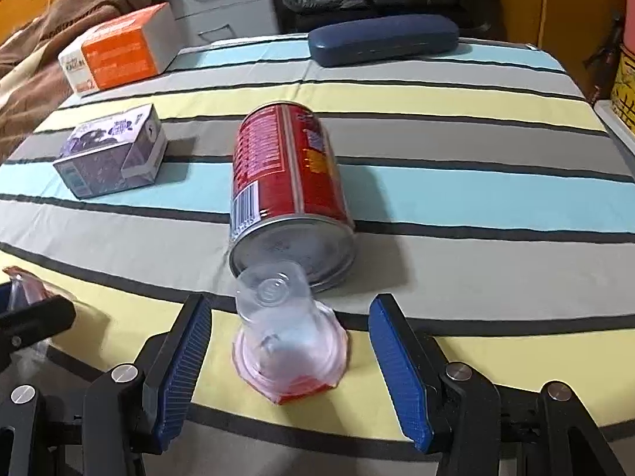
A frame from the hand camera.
The purple carton at x=111, y=154 and the red drink can at x=289, y=207 sit about 0.145 metres from each other.
To fit around the red drink can, the fingers should spread 0.043 metres.
